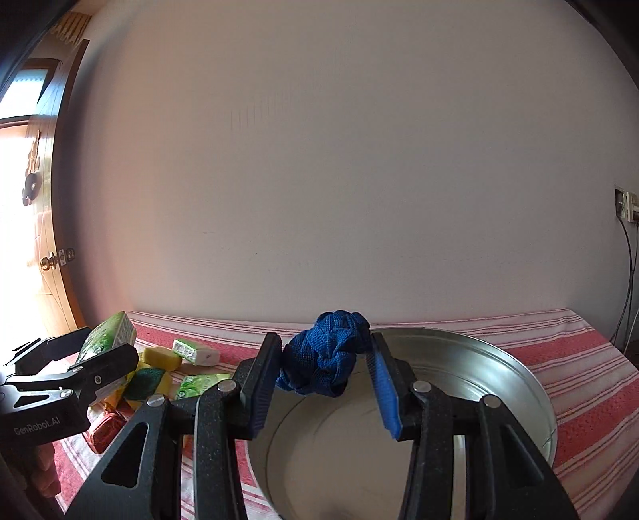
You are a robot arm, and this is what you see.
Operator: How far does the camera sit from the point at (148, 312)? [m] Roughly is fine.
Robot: 0.53 m or so.
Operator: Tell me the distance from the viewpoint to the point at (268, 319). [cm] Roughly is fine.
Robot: Depth: 50 cm.
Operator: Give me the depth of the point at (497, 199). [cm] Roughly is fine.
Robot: 35 cm.
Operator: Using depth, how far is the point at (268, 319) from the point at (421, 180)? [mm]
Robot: That's roughly 402 mm.
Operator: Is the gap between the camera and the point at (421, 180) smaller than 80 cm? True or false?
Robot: True.
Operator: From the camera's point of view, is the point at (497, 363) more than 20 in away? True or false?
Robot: False.
